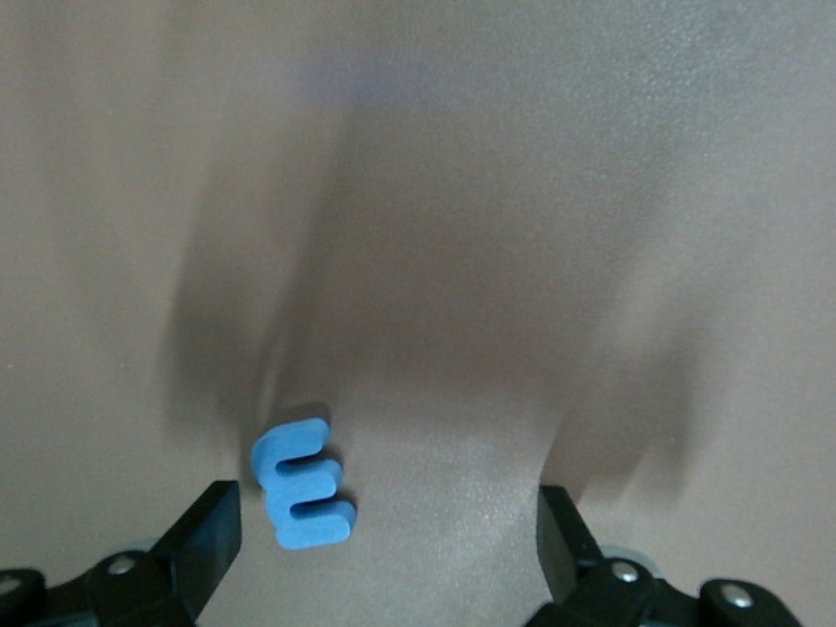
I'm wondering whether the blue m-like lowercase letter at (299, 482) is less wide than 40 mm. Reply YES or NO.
YES.
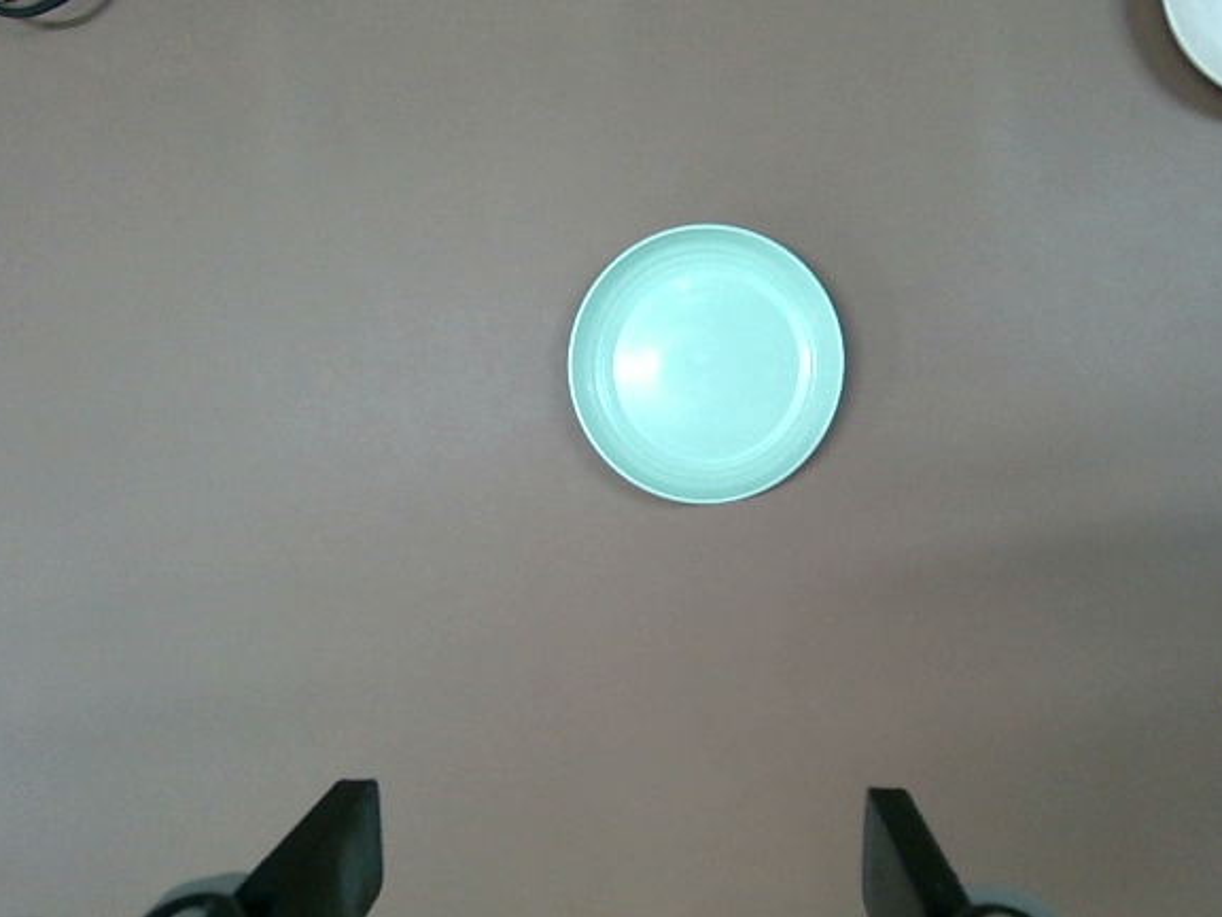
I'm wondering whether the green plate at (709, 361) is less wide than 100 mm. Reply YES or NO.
NO.
